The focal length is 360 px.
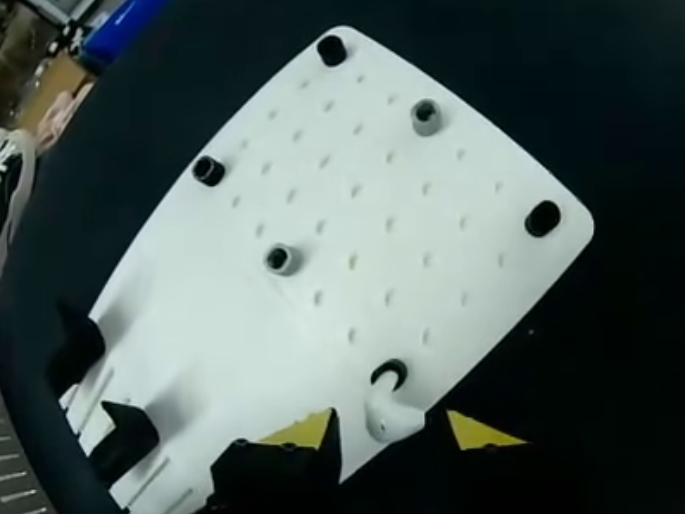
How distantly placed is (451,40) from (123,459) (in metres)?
0.264

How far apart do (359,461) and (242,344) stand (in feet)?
0.226

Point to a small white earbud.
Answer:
[385,406]

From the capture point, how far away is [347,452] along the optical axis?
0.428 ft

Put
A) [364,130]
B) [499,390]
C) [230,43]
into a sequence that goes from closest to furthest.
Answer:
1. [499,390]
2. [364,130]
3. [230,43]

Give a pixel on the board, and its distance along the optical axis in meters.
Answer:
[349, 225], 0.143 meters

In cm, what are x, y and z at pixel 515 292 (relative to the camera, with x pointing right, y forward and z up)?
(6.3, 12.2, -1.3)

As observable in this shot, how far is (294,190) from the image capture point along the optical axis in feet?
0.501

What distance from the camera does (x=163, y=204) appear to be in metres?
0.175

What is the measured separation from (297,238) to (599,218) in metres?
0.126

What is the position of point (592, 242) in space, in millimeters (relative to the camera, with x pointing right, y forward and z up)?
(100, 121, 7)

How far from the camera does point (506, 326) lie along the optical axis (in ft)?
0.398

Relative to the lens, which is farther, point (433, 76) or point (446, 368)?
point (433, 76)

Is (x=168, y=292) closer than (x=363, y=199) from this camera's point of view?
No

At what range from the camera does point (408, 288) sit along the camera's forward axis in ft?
0.437

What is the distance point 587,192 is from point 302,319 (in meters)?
0.129

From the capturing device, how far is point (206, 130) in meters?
0.183

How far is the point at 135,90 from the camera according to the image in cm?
21.5

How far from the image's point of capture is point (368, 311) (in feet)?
0.447
